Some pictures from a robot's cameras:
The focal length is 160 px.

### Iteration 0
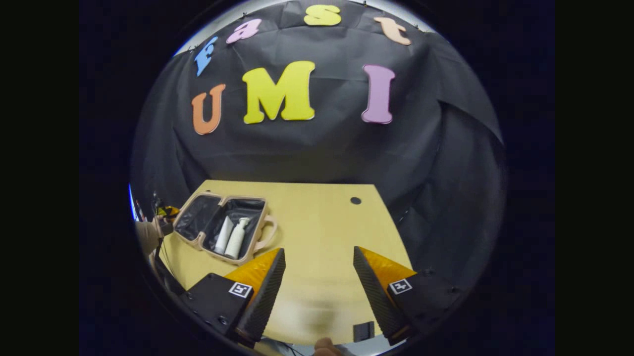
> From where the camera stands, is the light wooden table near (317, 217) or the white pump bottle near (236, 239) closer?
white pump bottle
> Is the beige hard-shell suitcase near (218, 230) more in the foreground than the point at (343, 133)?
Yes

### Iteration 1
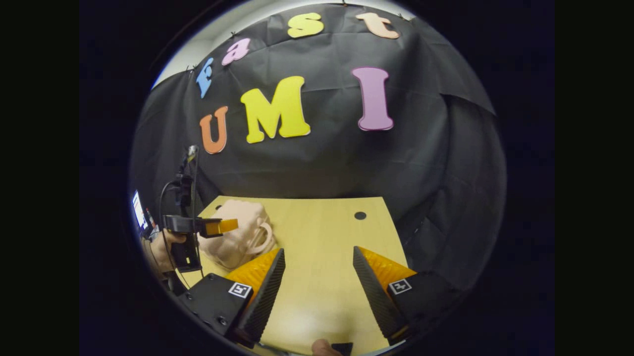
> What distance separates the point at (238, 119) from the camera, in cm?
72
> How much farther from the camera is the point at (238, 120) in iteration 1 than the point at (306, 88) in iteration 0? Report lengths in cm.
14
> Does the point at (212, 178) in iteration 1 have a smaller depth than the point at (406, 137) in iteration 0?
No
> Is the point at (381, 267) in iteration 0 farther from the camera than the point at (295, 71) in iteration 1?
No
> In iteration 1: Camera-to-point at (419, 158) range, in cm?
69
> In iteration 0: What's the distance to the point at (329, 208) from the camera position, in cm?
71
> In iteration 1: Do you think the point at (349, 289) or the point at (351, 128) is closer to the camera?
point at (349, 289)
